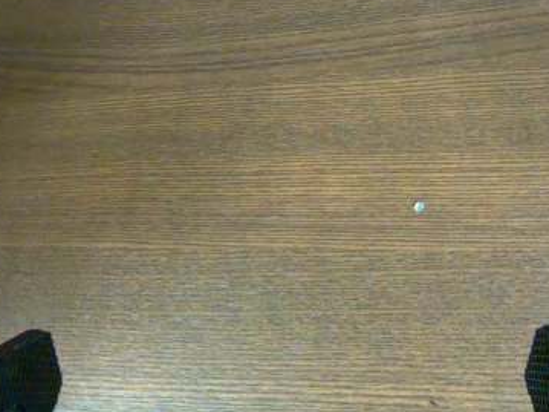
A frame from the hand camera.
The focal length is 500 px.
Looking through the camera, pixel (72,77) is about 32.6 centimeters away.
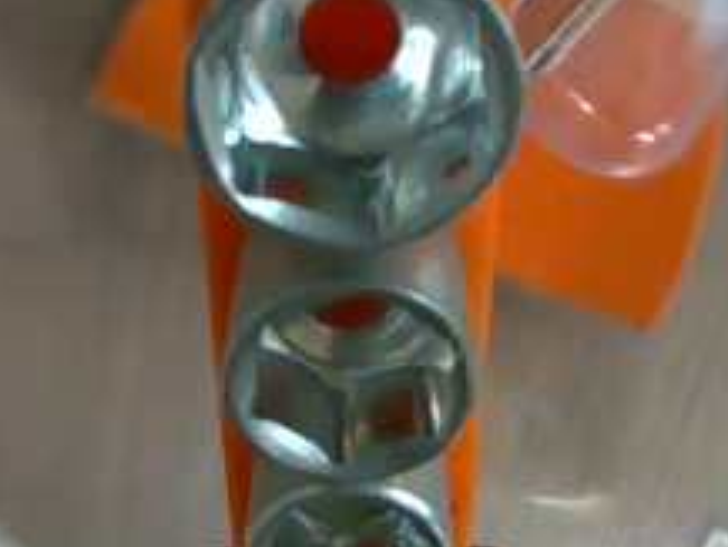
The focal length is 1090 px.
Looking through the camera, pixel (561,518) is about 20.5 centimeters away.
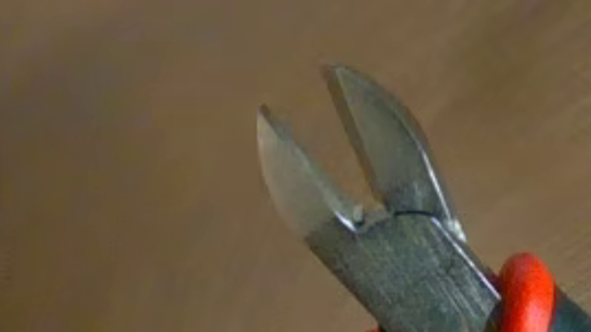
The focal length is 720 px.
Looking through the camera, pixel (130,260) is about 35.4 centimeters away.
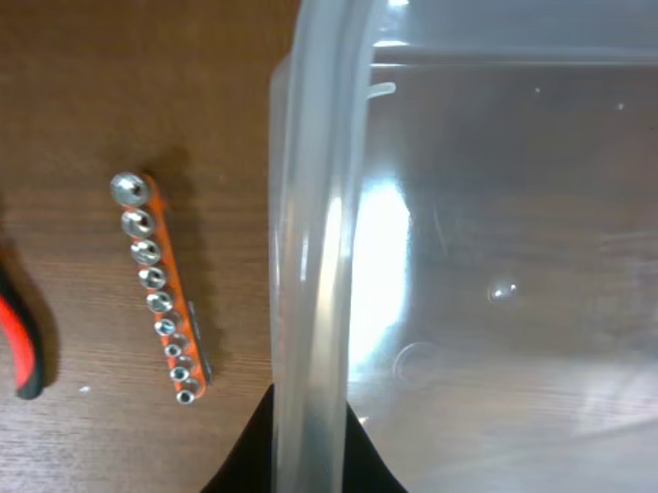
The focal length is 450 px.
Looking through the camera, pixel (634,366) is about 24.6 centimeters away.
